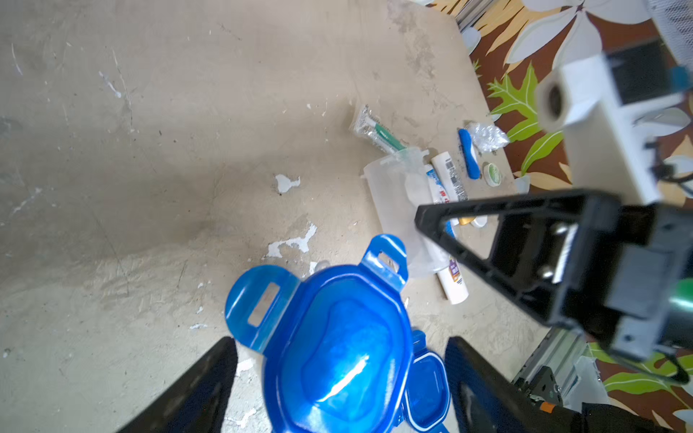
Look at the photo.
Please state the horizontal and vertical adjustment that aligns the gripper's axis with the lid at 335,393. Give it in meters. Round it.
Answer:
left: 0.00, then down: 0.04
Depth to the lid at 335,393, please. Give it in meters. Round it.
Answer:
0.12
